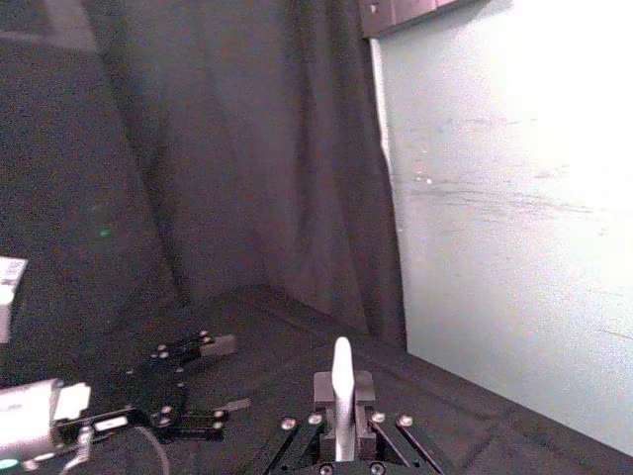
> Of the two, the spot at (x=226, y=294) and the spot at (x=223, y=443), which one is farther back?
the spot at (x=226, y=294)
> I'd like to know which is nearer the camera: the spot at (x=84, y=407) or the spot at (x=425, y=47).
the spot at (x=84, y=407)
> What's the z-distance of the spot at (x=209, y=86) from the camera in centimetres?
72.4 cm
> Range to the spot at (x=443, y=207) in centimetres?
78.1 cm
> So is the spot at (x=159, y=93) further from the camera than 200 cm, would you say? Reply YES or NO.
NO
